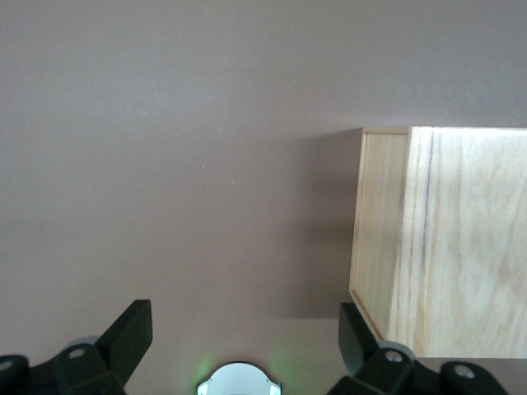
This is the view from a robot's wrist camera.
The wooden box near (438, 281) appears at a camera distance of forty-six centimetres.
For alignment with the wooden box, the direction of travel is right.
